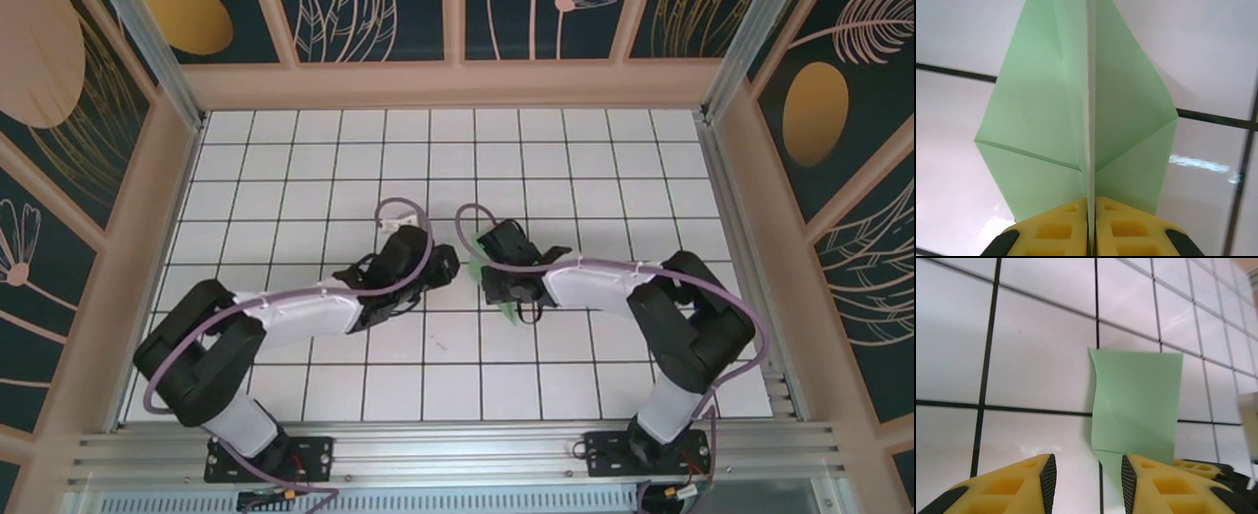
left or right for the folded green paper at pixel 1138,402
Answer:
right
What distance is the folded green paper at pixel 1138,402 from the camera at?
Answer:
211 mm
